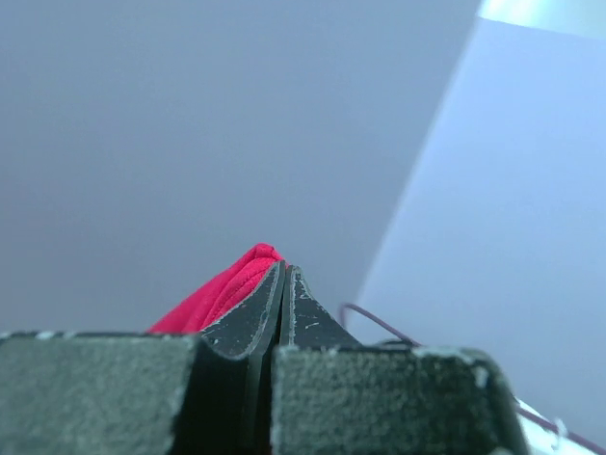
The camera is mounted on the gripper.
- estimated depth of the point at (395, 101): 758 millimeters.
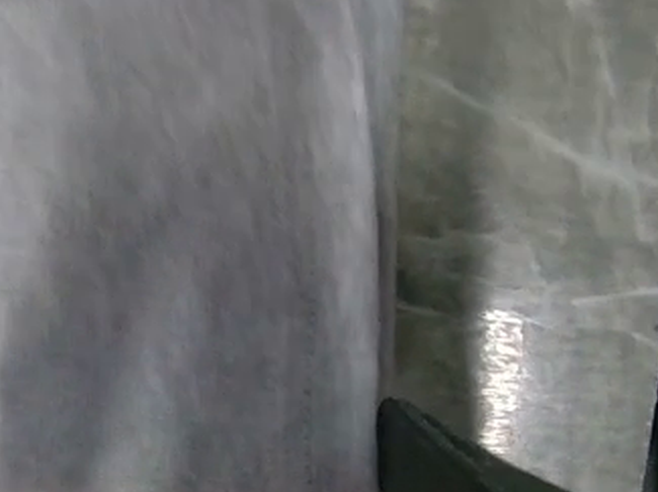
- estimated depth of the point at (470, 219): 164 millimeters.
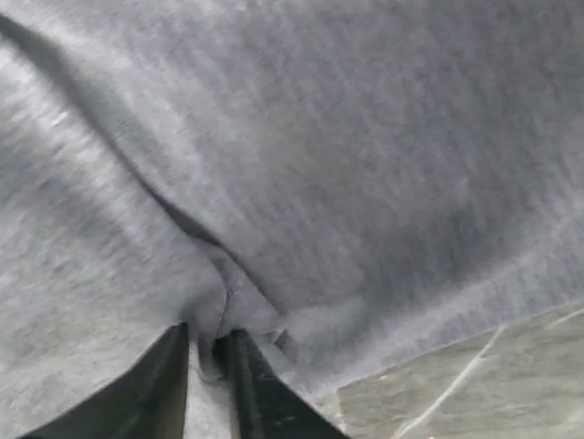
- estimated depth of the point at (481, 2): 111 millimeters.
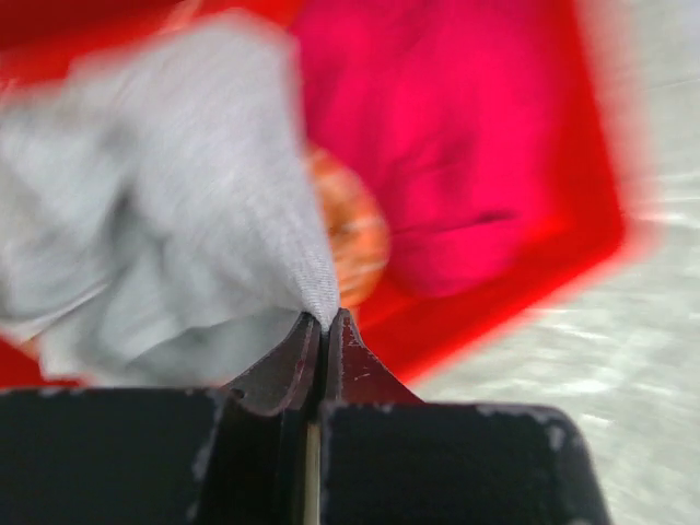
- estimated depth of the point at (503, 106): 328 millimeters.
